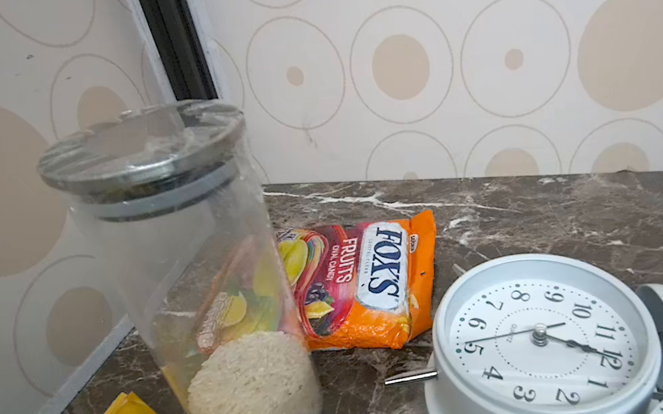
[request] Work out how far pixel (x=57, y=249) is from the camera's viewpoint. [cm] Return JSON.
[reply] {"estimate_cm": 37.6}
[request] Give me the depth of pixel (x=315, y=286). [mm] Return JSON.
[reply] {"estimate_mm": 297}
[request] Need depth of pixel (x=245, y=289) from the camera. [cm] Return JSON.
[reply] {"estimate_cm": 19.4}
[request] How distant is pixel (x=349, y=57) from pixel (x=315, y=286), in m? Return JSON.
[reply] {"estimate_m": 0.257}
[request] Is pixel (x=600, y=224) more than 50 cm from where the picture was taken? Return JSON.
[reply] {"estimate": false}
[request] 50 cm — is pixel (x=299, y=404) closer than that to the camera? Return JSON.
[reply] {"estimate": true}
